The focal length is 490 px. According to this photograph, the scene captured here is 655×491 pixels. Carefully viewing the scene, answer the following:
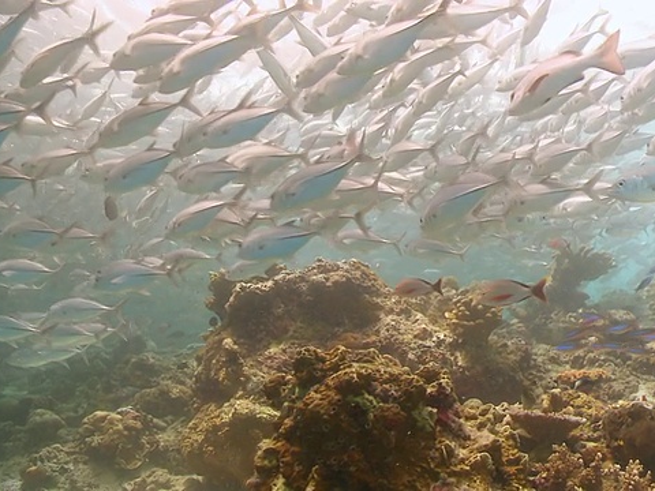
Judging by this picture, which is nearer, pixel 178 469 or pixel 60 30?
pixel 178 469

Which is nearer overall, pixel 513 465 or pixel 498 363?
pixel 513 465

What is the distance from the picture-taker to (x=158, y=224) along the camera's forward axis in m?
21.4

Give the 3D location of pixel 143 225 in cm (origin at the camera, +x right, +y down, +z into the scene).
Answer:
(-462, -50, 1267)

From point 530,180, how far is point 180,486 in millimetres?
6262

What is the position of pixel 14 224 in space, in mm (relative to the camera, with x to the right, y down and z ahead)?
(-4756, -322, 7728)

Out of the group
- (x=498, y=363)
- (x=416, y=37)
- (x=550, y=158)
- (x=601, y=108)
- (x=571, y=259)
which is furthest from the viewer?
(x=571, y=259)

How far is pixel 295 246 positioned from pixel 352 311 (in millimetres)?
1204

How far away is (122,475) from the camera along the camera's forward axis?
687 cm

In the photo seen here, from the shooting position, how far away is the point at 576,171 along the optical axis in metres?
10.4

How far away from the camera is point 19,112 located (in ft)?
20.5

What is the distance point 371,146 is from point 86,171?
175 inches

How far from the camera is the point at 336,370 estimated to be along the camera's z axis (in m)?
3.09

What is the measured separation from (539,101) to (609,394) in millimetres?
3923

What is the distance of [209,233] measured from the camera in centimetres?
682

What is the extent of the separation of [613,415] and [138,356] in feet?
32.4

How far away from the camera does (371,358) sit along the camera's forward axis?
3.30 meters

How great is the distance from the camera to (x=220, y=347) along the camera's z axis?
596 cm

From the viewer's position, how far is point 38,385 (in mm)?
13331

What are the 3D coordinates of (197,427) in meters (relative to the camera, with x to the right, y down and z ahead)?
(-1.42, 2.00, 5.46)

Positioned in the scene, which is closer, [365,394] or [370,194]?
[365,394]

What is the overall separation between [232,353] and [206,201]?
2.07 m

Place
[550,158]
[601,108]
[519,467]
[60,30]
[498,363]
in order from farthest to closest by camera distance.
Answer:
1. [60,30]
2. [601,108]
3. [550,158]
4. [498,363]
5. [519,467]
